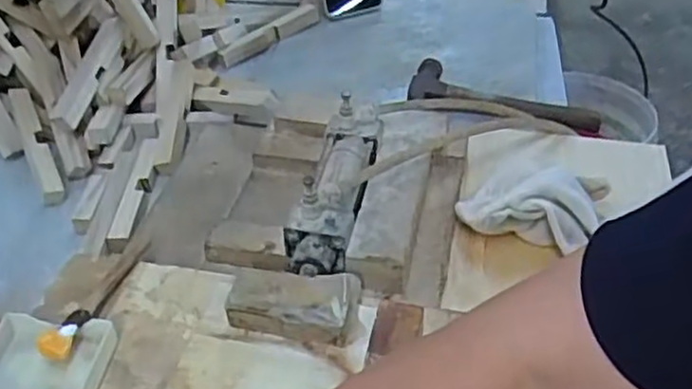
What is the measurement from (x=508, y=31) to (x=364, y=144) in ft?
1.222

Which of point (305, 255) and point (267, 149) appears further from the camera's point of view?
point (267, 149)

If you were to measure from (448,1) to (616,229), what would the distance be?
659mm

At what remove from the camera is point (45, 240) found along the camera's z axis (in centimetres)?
60.3

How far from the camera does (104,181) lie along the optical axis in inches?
24.36

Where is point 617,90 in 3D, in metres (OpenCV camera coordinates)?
(0.604, -0.231, 1.570)

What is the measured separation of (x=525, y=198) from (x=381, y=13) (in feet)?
1.409

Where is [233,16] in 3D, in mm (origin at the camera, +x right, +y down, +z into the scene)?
(-136, -214, 840)

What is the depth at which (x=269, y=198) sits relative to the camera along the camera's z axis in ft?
1.936

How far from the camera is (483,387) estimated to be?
290 mm

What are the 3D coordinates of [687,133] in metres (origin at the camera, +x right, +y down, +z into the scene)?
(0.872, -0.156, 1.803)

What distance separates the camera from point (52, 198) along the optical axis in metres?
0.624

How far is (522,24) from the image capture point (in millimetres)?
862

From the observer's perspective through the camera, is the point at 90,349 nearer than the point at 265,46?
Yes

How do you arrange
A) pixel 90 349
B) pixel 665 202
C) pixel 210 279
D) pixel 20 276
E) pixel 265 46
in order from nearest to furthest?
pixel 665 202 < pixel 90 349 < pixel 210 279 < pixel 20 276 < pixel 265 46

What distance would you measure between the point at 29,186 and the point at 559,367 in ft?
1.703

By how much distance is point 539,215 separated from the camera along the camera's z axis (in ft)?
1.729

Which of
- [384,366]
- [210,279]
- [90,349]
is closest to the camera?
[384,366]

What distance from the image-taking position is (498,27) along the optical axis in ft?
2.798

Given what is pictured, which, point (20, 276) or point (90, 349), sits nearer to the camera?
point (90, 349)

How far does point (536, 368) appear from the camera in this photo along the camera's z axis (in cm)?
28.7

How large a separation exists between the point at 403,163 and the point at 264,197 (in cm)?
12.5

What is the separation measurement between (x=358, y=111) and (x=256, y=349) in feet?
0.695
